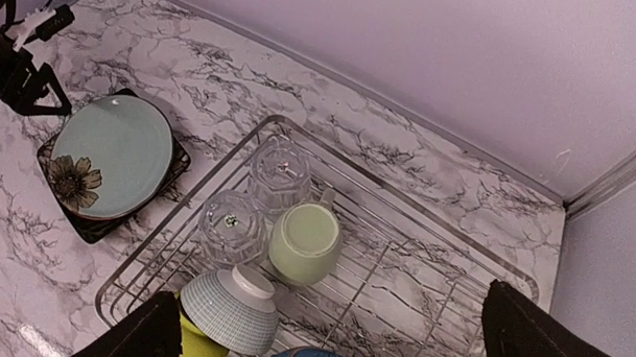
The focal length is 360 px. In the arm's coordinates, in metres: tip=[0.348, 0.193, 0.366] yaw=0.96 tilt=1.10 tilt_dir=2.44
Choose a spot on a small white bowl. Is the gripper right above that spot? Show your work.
Small white bowl: at (228, 304)
Spot straight below the gripper: (275, 345)
Error right in the image ~ -0.050 m
Error up in the image ~ 0.032 m
Image right, in the arm's axes = (cos(yaw), sin(yaw)) = (cos(0.96), sin(0.96)) = (0.574, 0.819)
Image up, in the arm's axes = (-sin(yaw), cos(yaw)) = (-0.819, 0.574)
Move = error right * image right + error up * image up = -0.050 * (0.574, 0.819) + 0.032 * (-0.819, 0.574) = (-0.055, -0.023) m
New position = tip + move = (0.348, 0.193) + (-0.055, -0.023) = (0.293, 0.170) m
Length of the move = sqrt((-0.055)**2 + (-0.023)**2) = 0.060 m
Lined up (within 0.02 m)? 0.060 >= 0.02, so no
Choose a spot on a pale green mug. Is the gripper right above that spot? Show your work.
Pale green mug: at (305, 244)
Spot straight below the gripper: (275, 345)
Error right in the image ~ 0.019 m
Error up in the image ~ 0.093 m
Image right, in the arm's axes = (cos(yaw), sin(yaw)) = (cos(0.96), sin(0.96)) = (0.574, 0.819)
Image up, in the arm's axes = (-sin(yaw), cos(yaw)) = (-0.819, 0.574)
Move = error right * image right + error up * image up = 0.019 * (0.574, 0.819) + 0.093 * (-0.819, 0.574) = (-0.065, 0.069) m
New position = tip + move = (0.348, 0.193) + (-0.065, 0.069) = (0.283, 0.262) m
Length of the move = sqrt((-0.065)**2 + 0.069**2) = 0.095 m
Lined up (within 0.02 m)? 0.095 >= 0.02, so no
